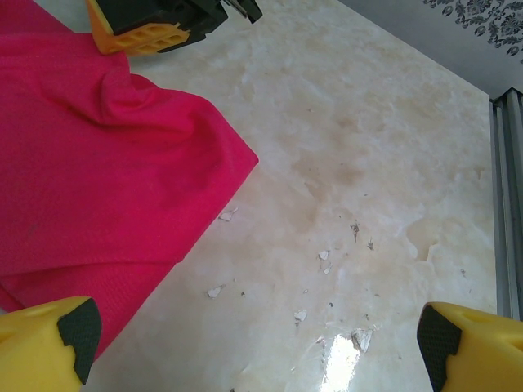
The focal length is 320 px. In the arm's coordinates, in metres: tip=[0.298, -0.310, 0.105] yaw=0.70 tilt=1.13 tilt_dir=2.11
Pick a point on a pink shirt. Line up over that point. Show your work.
Pink shirt: pixel (90, 180)
Going straight down, the gripper lands at: (200, 366)
Offset right in the image ≈ -0.076 m
Offset up in the image ≈ 0.085 m
Image right, in the arm's axes = (cos(yaw), sin(yaw)) = (cos(0.70), sin(0.70)) = (0.765, 0.644)
Image up, in the arm's axes = (-sin(yaw), cos(yaw)) = (-0.644, 0.765)
Move = offset right × image right + offset up × image up = -0.076 × (0.765, 0.644) + 0.085 × (-0.644, 0.765) = (-0.113, 0.016) m
Goal = tip + move = (0.298, -0.310) + (-0.113, 0.016) = (0.185, -0.294) m
Distance to move = √((-0.113)² + 0.016²) = 0.114 m
Lined up before moving (within 0.02 m)? 0.114 ≥ 0.02, so no
